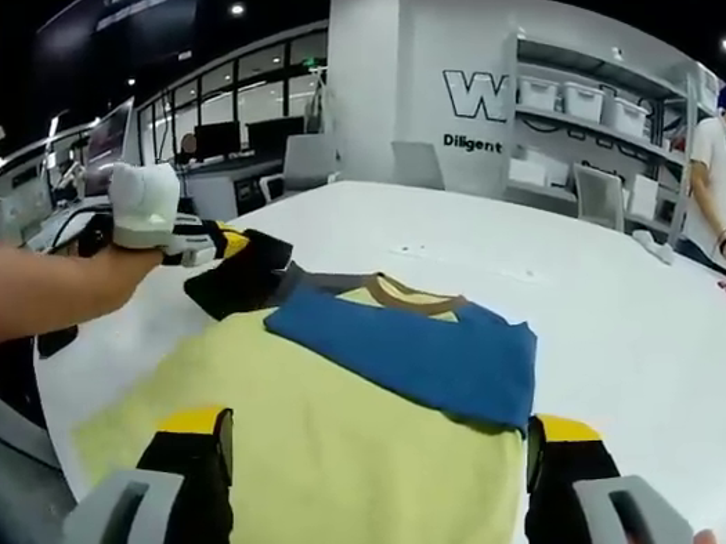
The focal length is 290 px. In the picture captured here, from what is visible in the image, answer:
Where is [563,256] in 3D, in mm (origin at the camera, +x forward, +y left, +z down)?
(510, -421, -38)

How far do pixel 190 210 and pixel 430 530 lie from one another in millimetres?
2607

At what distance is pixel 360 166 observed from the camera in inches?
97.19

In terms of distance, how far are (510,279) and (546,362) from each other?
7.41 inches

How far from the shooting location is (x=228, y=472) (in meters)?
0.078

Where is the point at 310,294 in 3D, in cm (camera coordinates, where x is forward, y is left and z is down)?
(36.5, 6.6, 2.9)

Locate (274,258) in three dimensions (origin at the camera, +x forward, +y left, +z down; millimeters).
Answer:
(369, 115, -18)

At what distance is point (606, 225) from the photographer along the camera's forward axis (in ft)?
3.412

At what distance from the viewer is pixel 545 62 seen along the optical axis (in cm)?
153.4

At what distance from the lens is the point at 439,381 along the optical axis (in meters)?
0.239

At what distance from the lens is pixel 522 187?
1.703 m

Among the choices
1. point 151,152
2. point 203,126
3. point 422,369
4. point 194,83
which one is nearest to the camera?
point 422,369

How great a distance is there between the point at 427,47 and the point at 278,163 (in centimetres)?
170.2

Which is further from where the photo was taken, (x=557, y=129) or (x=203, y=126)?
(x=203, y=126)

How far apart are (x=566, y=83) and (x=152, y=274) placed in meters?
2.292

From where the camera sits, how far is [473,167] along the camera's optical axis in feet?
7.636

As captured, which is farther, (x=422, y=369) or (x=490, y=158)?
(x=490, y=158)

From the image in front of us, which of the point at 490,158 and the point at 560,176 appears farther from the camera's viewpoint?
the point at 490,158

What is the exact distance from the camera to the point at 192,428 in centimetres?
7.7

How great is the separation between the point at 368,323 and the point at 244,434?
6.92 inches

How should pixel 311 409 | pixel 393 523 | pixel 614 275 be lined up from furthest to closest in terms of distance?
pixel 614 275
pixel 311 409
pixel 393 523

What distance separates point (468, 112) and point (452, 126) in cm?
19.3

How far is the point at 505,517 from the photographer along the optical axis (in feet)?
0.403
